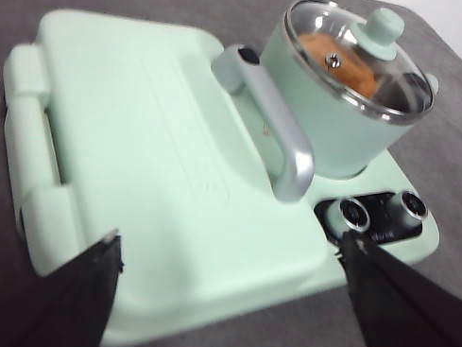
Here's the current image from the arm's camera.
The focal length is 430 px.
lateral correction for the flat hinged grill plate at (141,161) (centimeters) = left 6.0
tool tip to the small steamer at (329,117) (centimeters) = 24.7
the flat hinged grill plate at (141,161) forward separation from the jaw tips along the gripper's pointing direction (centimeters) = 15.2
